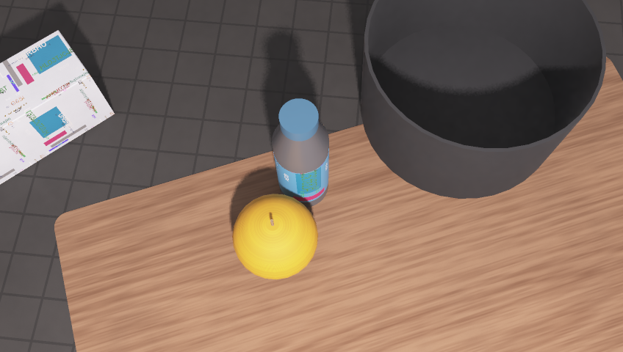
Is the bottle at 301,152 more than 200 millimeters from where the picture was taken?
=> yes
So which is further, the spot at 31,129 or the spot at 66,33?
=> the spot at 66,33
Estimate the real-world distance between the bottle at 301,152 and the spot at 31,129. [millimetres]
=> 261 millimeters
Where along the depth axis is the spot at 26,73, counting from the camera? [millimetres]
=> 597 millimeters
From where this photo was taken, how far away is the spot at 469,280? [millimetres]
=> 596 millimeters
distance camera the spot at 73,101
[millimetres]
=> 609 millimeters
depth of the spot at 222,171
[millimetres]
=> 640 millimeters
